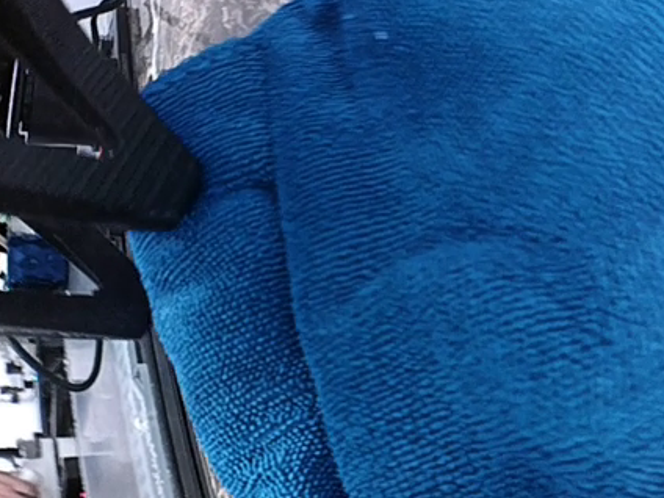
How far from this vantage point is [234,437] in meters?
0.08

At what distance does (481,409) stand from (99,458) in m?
0.46

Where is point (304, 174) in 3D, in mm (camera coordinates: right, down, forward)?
(-5, -13, 91)

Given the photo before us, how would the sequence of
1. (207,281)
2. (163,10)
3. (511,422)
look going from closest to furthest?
1. (511,422)
2. (207,281)
3. (163,10)

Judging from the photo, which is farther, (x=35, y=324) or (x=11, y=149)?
(x=35, y=324)

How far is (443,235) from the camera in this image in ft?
0.25

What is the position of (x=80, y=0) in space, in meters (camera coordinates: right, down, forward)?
(-0.265, -0.265, 0.486)

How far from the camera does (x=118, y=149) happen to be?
0.08 metres

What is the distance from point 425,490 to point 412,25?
0.07 meters

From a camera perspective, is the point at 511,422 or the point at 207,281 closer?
the point at 511,422

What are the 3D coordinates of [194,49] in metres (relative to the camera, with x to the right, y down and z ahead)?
(-0.059, -0.087, 0.217)

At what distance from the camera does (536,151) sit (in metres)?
0.07

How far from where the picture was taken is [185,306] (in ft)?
0.30

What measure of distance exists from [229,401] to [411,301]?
0.04 meters

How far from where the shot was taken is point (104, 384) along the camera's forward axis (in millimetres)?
377

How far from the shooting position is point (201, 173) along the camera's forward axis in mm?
95

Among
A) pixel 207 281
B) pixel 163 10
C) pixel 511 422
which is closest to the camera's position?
pixel 511 422

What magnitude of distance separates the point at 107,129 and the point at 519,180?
0.219 feet

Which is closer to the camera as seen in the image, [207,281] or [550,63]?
[550,63]

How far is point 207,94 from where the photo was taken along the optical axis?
10.1 cm

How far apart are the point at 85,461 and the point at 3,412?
3120mm

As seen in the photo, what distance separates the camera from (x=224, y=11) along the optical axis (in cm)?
18.9

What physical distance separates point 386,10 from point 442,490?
78 millimetres
